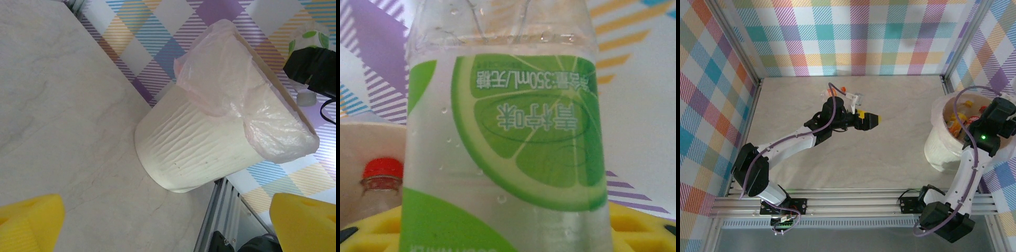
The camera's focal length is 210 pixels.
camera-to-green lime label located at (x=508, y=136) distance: 5 cm
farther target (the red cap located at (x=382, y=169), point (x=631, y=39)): the red cap located at (x=382, y=169)
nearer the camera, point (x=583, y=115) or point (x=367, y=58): point (x=583, y=115)
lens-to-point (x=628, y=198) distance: 14 cm
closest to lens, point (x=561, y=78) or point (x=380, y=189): point (x=561, y=78)
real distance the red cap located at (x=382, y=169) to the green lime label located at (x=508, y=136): 16 cm
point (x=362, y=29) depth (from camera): 23 cm
